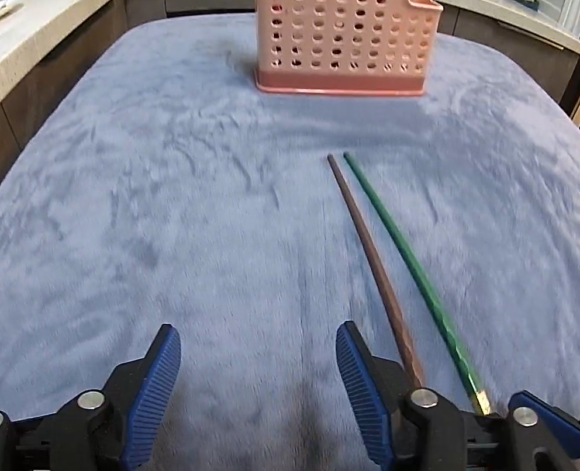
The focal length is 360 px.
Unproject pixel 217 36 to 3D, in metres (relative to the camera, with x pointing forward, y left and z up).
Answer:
(0.440, 0.096, 0.278)

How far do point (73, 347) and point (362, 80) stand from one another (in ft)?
1.124

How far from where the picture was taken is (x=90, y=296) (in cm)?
19.0

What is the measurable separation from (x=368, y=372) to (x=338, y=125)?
257mm

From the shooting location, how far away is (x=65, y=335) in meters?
0.173

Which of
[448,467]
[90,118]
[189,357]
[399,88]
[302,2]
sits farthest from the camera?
[399,88]

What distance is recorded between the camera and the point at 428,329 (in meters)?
0.194

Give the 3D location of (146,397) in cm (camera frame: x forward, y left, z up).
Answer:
(7.9, 3.6, -4.2)

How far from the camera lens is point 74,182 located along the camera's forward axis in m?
0.248

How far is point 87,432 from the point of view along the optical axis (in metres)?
0.060

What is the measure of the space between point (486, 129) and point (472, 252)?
0.591ft

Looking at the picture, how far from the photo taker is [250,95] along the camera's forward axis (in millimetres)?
335

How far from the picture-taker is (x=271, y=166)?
0.886 ft

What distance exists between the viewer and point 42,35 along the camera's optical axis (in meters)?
0.336

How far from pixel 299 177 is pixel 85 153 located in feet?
0.610

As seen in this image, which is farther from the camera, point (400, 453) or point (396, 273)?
point (396, 273)

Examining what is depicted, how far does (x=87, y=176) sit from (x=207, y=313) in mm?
159

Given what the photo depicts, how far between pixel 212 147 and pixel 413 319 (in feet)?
0.653

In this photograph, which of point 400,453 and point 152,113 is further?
point 152,113

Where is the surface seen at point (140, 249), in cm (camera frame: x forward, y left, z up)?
(21.5, 9.5, -0.9)

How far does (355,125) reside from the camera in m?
0.311

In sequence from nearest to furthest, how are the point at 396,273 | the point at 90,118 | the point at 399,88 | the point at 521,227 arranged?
the point at 396,273, the point at 521,227, the point at 90,118, the point at 399,88

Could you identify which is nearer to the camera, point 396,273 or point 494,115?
point 396,273
